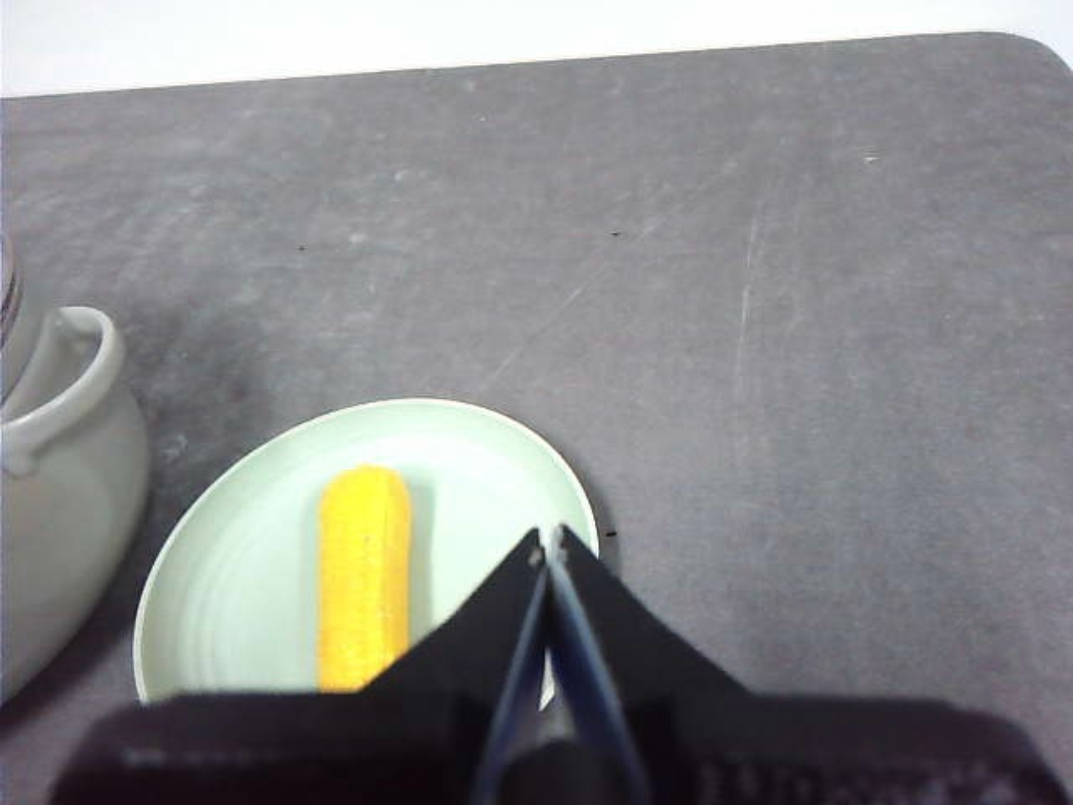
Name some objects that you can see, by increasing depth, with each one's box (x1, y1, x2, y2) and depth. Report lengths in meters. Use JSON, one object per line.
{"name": "gray ceramic pot", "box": [0, 307, 149, 699], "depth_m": 0.308}
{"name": "yellow corn cob", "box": [319, 466, 411, 691], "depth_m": 0.334}
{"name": "light green plate", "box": [134, 399, 599, 701], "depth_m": 0.350}

